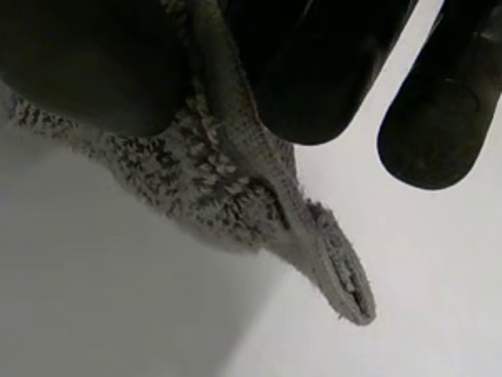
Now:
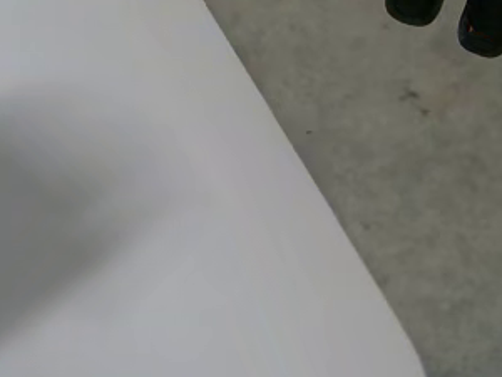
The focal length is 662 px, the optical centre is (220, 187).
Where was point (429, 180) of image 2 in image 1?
out of view
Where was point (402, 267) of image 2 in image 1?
out of view
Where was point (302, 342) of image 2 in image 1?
out of view
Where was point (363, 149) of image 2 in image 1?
out of view
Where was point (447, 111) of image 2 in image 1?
out of view
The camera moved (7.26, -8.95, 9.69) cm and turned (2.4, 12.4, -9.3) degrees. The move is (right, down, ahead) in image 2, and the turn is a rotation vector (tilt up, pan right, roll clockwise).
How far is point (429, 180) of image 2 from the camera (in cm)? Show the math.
Match in image 1: out of view, so can't triangulate
Depth by eye: about 55.3 cm
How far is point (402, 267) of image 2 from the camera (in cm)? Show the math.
Match in image 1: out of view, so can't triangulate
Depth by eye: about 58.6 cm
